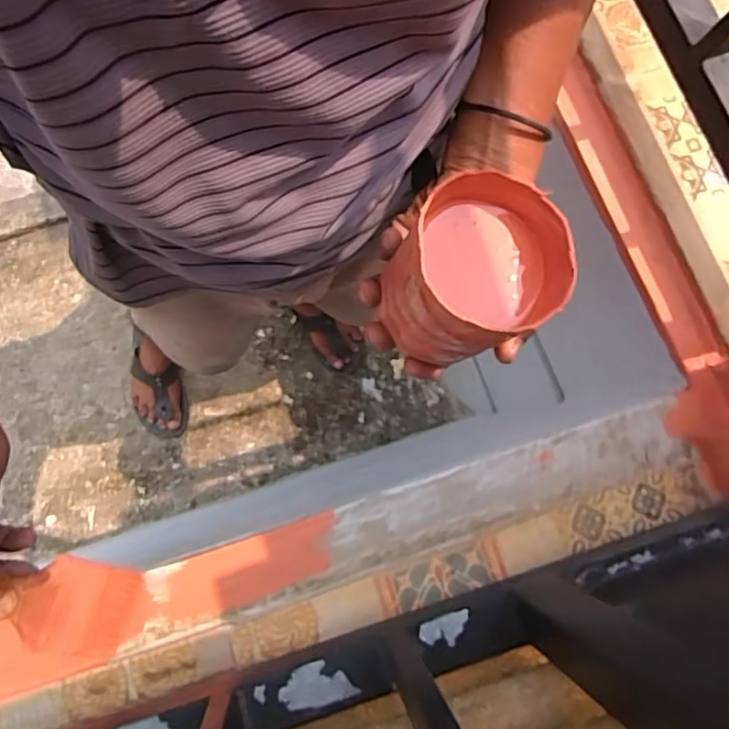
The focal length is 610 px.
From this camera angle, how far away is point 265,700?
16.57 inches

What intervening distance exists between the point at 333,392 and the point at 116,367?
484 mm

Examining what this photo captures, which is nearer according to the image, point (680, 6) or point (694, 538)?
point (694, 538)

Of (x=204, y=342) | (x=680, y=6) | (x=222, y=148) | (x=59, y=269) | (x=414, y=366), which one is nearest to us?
(x=222, y=148)

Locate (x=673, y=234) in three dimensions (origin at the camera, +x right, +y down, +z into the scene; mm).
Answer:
(286, -127, 603)

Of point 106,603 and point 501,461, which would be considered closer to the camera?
point 106,603

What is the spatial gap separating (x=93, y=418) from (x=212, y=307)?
0.81 metres

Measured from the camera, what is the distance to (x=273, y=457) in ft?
4.35

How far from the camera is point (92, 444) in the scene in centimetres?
128.4

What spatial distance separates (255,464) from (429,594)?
832 millimetres

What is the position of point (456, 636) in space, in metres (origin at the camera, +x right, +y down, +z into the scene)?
(0.056, 0.179, 0.440)

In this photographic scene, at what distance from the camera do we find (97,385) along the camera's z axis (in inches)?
50.43

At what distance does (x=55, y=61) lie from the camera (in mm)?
199

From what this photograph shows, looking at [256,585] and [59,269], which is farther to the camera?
[59,269]

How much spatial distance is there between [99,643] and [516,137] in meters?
0.48

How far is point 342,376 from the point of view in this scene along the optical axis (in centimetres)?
137.0

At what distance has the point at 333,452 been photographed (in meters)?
1.34

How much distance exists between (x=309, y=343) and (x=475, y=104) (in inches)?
39.03

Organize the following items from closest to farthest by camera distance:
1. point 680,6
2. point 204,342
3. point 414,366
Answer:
point 414,366 → point 680,6 → point 204,342

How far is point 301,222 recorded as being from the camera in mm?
373

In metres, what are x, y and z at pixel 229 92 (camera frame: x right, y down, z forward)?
(-0.061, -0.121, 0.251)

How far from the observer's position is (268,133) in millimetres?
287

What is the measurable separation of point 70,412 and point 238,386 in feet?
1.22
